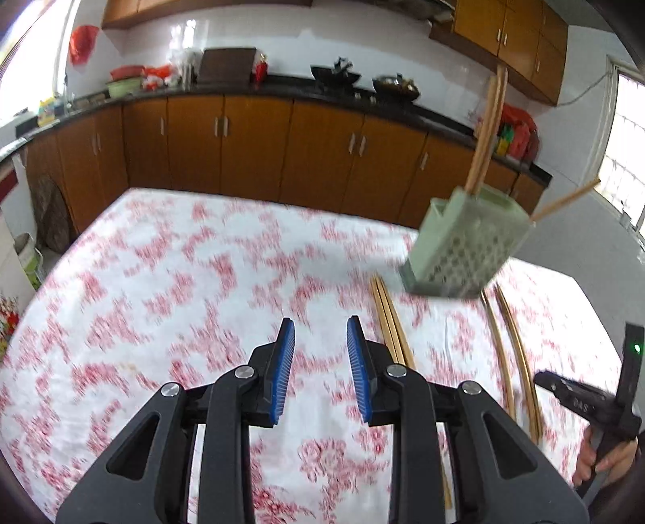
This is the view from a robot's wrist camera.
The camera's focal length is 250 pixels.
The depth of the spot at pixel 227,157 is one hundred twenty-six centimetres.
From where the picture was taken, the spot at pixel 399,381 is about seven centimetres away.
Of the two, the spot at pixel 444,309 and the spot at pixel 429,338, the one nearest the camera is the spot at pixel 429,338.
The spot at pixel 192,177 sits one hundred thirty-three centimetres from the camera.
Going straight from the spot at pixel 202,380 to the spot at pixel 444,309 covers twenty-seven centimetres.
